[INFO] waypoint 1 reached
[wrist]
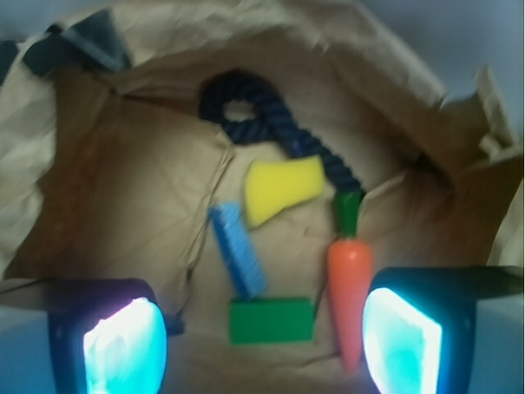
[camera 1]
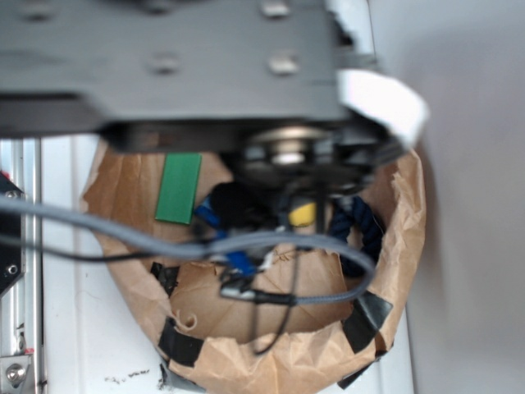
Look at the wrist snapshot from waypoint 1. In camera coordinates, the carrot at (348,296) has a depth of 17.8 cm.
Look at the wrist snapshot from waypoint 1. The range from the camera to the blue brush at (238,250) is 17.9 cm.
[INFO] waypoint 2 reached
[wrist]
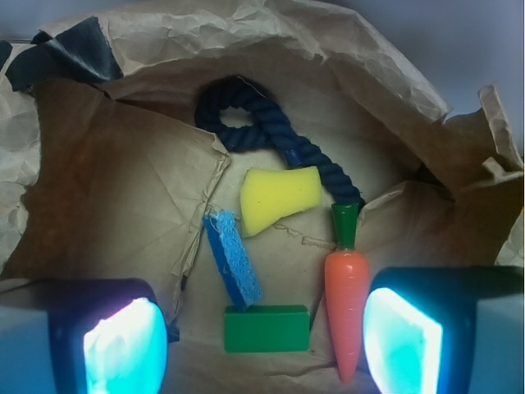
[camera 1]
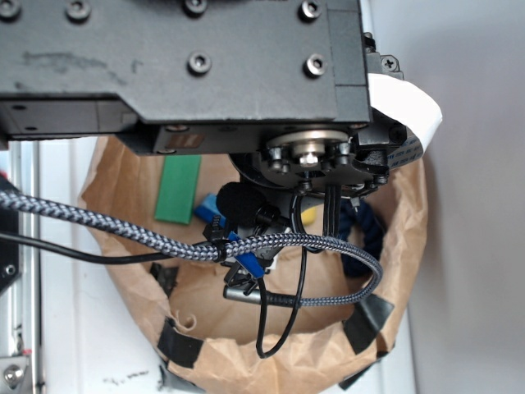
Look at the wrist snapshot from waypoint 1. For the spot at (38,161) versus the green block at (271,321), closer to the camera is the spot at (38,161).
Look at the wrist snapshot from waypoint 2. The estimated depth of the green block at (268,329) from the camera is 18.9 cm.
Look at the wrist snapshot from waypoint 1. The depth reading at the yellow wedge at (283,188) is 17.8 cm.
